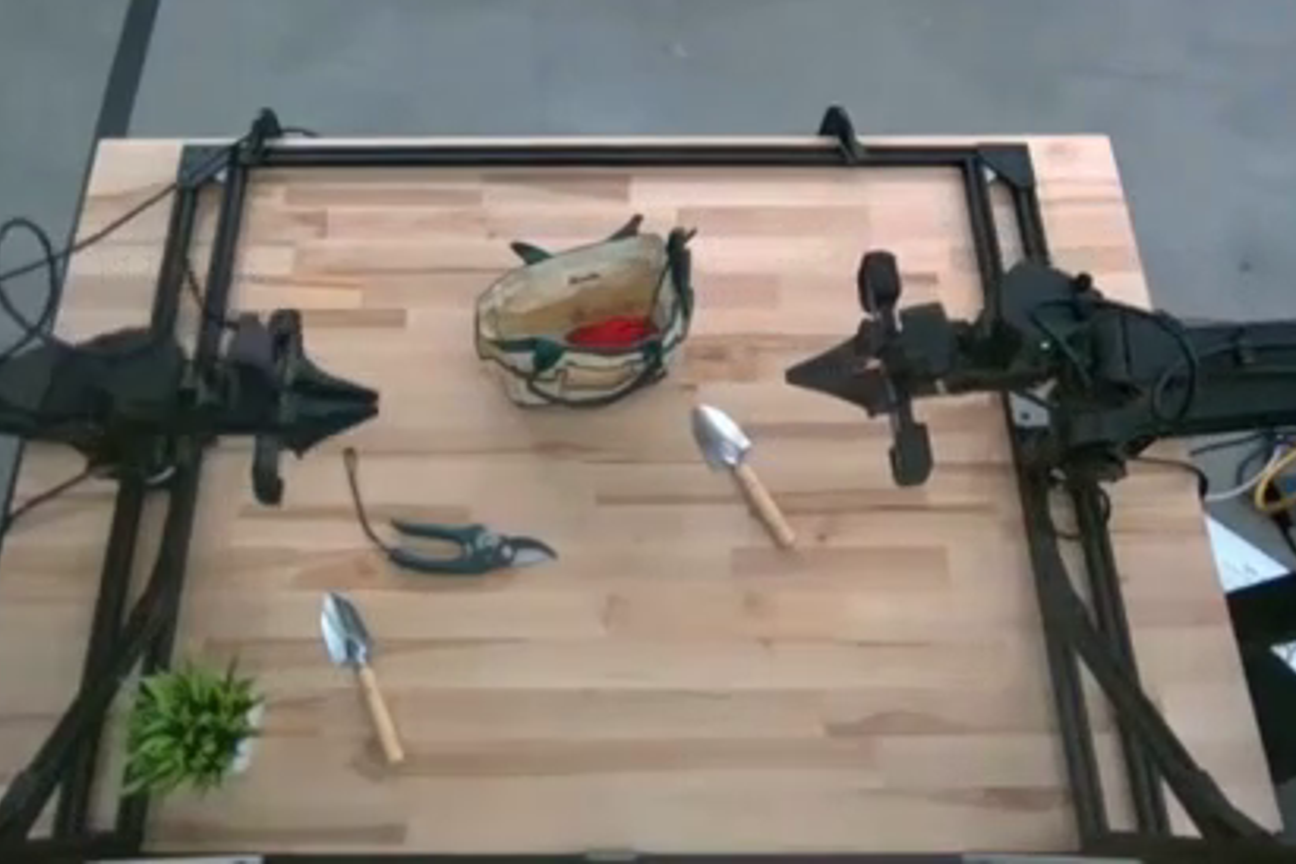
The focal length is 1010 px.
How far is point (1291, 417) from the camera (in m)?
0.822
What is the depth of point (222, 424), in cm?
84.6
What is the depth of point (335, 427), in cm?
87.9
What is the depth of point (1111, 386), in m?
0.769
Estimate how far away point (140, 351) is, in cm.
77.0
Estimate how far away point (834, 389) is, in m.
0.828
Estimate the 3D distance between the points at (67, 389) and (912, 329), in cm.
67.6
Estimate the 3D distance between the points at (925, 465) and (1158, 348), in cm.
20.4
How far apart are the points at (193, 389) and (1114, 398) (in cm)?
74.1
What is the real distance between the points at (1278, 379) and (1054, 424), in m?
0.199
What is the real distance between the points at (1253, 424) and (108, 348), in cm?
93.4
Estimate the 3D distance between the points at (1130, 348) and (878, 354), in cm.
18.9
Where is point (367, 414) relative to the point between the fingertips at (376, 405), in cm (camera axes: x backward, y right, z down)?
1.5, -0.5, 0.7
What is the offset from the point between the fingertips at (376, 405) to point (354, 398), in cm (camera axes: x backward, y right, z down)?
-0.1, -2.0, -0.6
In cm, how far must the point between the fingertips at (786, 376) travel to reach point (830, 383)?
3.7
